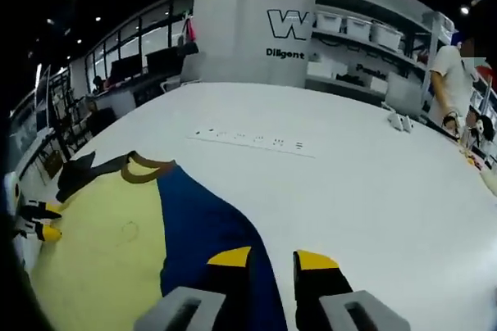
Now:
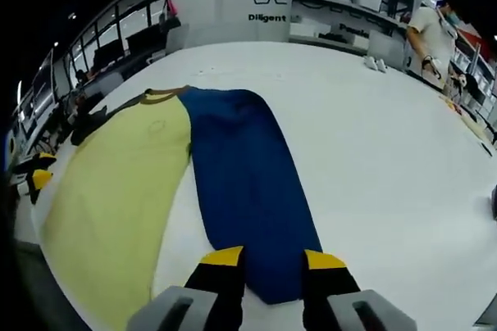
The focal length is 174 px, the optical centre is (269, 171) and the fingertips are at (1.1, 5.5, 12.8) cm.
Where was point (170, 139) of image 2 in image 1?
[142, 259]
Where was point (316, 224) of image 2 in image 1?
out of view
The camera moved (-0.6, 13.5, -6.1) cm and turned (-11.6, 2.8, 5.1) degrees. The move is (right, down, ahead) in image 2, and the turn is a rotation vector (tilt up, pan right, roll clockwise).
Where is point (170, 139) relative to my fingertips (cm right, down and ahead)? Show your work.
Same point in image 1: (142, 259)
Lens distortion: too large to triangulate
Depth ≈ 20.7 cm
Right of the camera ≈ -13.7 cm
Down from the camera ≈ -4.3 cm
Offset = (right, down, depth) − fingertips = (-13.7, -4.3, 20.7) − (1.1, 5.5, 12.8) = (-14.8, -9.8, 7.9) cm
Would the fingertips close on that exact spot? no
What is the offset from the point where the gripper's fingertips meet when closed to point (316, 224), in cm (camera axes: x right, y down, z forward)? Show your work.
Same point in image 1: out of view, so can't triangulate
Depth ≈ 14.5 cm
Right of the camera ≈ 4.1 cm
Down from the camera ≈ 4.7 cm
Offset = (right, down, depth) − fingertips = (4.1, 4.7, 14.5) − (1.1, 5.5, 12.8) = (3.0, -0.8, 1.7) cm
Would the fingertips close on that exact spot? no
